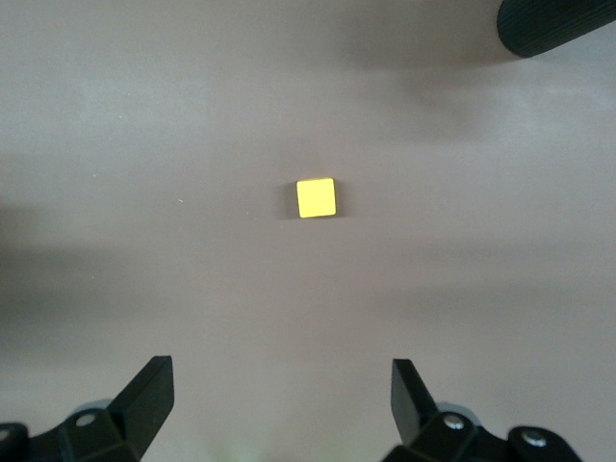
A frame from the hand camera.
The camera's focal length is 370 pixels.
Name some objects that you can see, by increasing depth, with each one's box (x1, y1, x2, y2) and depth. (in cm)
1. dark green ribbed cylinder: [497, 0, 616, 58], 44.6 cm
2. yellow cube: [296, 178, 336, 218], 50.7 cm

